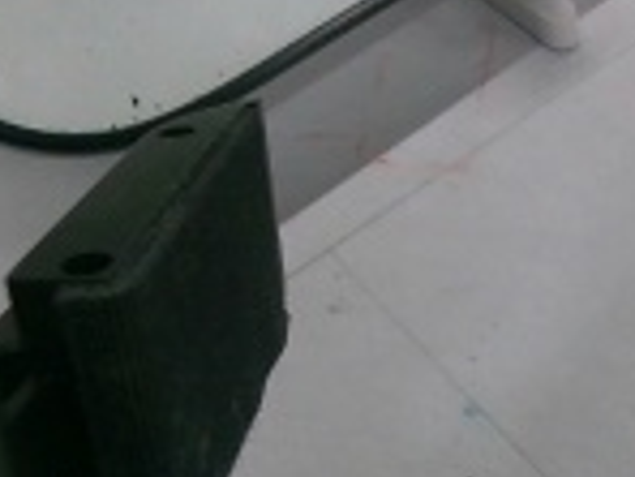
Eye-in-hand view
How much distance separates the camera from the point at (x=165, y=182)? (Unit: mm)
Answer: 94 mm
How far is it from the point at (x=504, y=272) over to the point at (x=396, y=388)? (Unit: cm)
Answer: 3.1 cm
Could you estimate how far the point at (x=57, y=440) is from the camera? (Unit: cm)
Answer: 8.4 cm
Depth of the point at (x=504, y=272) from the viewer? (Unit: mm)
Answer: 174 mm
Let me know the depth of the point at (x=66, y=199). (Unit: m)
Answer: 0.199 m
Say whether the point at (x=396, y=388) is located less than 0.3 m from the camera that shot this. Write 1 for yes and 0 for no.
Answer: 1
